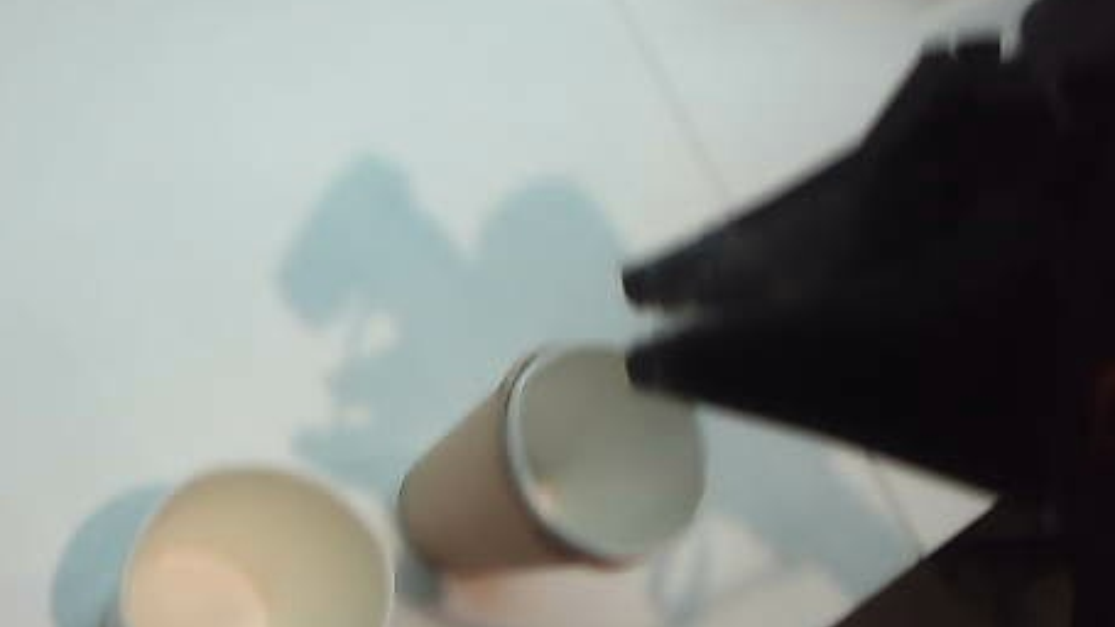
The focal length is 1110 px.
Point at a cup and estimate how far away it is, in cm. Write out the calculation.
Location: (577, 469)
Opposite edges: (415, 465), (704, 450)
Size in pixels = sqrt((704 - 415)**2 + (465 - 450)**2) = 289 px
True size ~ 10.4 cm
Depth = focal length * true size / size in pixels = 1110 * 10.4 / 289 = 39.9 cm
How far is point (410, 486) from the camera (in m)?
0.410
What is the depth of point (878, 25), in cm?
66.8
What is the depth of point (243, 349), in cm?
40.9
